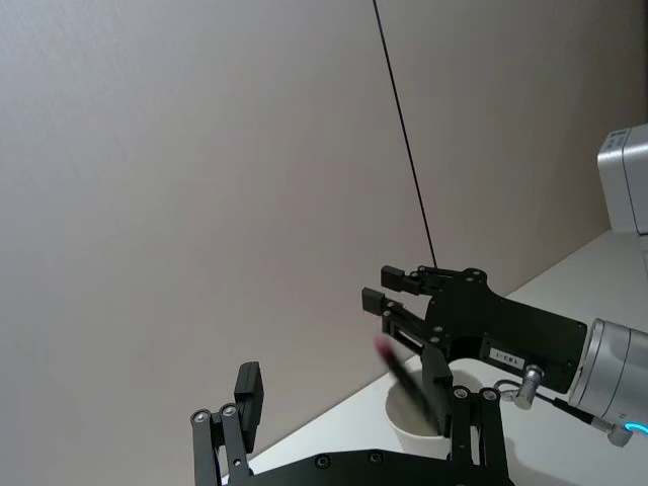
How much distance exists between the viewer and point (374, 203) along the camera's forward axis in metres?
0.52

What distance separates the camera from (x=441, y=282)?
0.987 ft

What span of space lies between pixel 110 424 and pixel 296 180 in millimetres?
327

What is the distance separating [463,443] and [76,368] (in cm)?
38.6

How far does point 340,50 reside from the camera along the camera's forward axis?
0.47m

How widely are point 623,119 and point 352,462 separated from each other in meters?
0.89

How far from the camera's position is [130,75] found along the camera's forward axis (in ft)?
1.23

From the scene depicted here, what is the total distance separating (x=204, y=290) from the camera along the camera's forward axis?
1.433ft

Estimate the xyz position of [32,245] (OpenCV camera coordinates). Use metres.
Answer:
(-0.265, 0.008, 0.358)

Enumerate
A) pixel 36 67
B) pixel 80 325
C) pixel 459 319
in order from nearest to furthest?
pixel 459 319, pixel 36 67, pixel 80 325

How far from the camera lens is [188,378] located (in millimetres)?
441

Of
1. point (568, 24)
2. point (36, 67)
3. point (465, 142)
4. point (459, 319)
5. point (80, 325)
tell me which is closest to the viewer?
point (459, 319)

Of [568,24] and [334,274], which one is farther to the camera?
[568,24]

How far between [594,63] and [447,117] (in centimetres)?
35.3

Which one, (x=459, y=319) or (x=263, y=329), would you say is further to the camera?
(x=263, y=329)

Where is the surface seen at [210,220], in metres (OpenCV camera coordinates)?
(-0.124, -0.018, 0.429)

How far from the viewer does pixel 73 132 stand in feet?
1.18

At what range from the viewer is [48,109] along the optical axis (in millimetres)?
350

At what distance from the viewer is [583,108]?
0.69 meters

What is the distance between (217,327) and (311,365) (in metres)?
0.14

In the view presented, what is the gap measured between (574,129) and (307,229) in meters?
0.53

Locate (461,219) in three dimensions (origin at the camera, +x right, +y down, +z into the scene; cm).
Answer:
(20.3, -2.7, 59.7)

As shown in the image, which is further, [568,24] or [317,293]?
[568,24]
